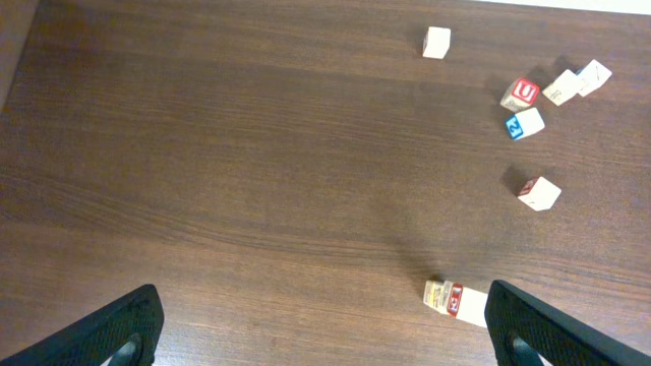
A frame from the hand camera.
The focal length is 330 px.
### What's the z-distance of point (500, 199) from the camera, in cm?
approximately 44.8 centimetres

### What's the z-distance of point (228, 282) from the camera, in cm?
approximately 43.6 centimetres

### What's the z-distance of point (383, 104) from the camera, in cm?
approximately 48.0 centimetres

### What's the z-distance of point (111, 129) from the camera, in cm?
approximately 48.4 centimetres

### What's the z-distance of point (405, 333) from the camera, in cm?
approximately 41.8 centimetres

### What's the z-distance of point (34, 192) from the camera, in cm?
approximately 46.7 centimetres

